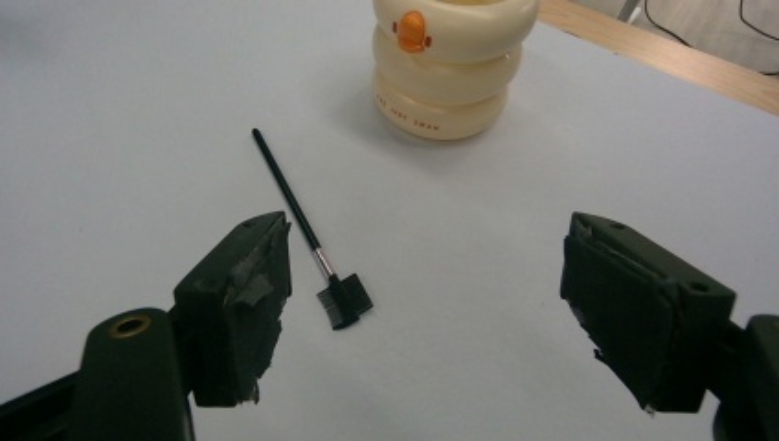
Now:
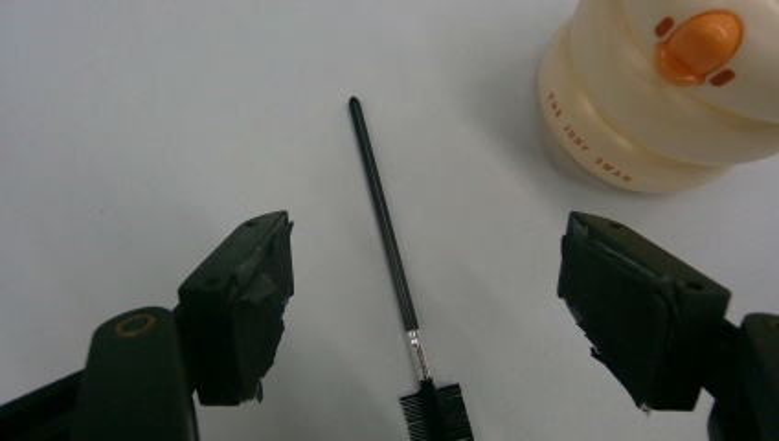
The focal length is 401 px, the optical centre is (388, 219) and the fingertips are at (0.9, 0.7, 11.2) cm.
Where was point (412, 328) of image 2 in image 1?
[316, 246]
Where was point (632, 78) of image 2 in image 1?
[402, 62]
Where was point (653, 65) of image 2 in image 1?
[401, 48]
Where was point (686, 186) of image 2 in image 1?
[489, 123]
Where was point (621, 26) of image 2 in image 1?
[385, 38]
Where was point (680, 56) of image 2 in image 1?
[406, 37]
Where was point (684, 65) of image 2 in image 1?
[410, 41]
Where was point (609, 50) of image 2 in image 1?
[387, 53]
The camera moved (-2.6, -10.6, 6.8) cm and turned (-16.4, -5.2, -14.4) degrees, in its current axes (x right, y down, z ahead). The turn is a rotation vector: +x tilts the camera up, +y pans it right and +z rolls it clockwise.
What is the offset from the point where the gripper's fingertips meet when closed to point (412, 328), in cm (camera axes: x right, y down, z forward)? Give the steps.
Same point in image 1: (316, 246)
Lens distortion: small
With the camera's turn undone = (316, 246) rotated by (16.4, 5.2, 14.4) degrees = (362, 117)
Disparity in y = 117 - 328 = -211 px
Pixels from centre = 117 - 219 = -102 px
Depth = (focal length * move down - pixels from centre * move ahead) / disparity = (401 * (-10.6) - (-102) * 6.8) / (-211) = (-4250.6 - (-693.6)) / (-211) = -3557 / (-211) = 16.9 cm
Right of the camera = (x - centre x) * depth / focal length = (412 - 388) * 16.9 / 401 = 1.0 cm
Down from the camera = (y - centre y) * depth / focal length = (328 - 219) * 16.9 / 401 = 4.6 cm
Offset = (right, down, depth) - fingertips = (1.0, 4.6, 16.9) - (0.9, 0.7, 11.2) = (0.1, 3.9, 5.7) cm
Between the fingers? no
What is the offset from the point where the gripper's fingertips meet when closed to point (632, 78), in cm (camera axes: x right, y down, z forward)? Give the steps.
Same point in image 1: (402, 62)
Lens distortion: small
With the camera's turn undone = (402, 62) rotated by (16.4, 5.2, 14.4) degrees = (507, -78)
Disparity in y = -78 - 78 = -156 px
Pixels from centre = -78 - 219 = -297 px
Depth = (focal length * move down - pixels from centre * move ahead) / disparity = (401 * (-10.6) - (-297) * 6.8) / (-156) = (-4250.6 - (-2019.6)) / (-156) = -2231 / (-156) = 14.3 cm
Right of the camera = (x - centre x) * depth / focal length = (632 - 388) * 14.3 / 401 = 8.7 cm
Down from the camera = (y - centre y) * depth / focal length = (78 - 219) * 14.3 / 401 = -5.0 cm
Offset = (right, down, depth) - fingertips = (8.7, -5.0, 14.3) - (0.9, 0.7, 11.2) = (7.8, -5.7, 3.1) cm
Between the fingers? no
